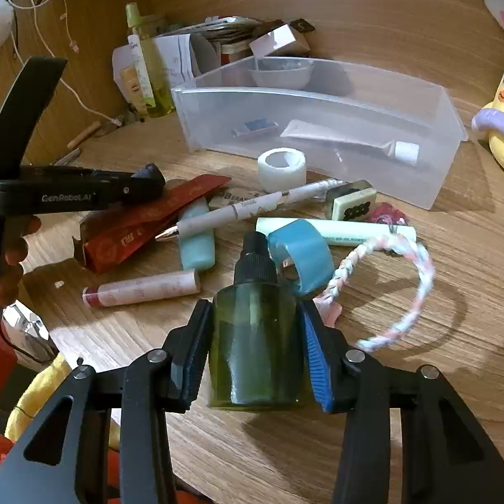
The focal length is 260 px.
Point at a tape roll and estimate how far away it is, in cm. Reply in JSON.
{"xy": [282, 168], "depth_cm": 18.3}
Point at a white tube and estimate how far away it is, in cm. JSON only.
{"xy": [346, 233], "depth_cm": 15.1}
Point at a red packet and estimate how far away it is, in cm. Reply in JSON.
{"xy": [113, 233], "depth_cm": 16.0}
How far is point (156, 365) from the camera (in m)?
0.069
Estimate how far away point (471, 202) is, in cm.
17.1
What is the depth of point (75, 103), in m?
0.341
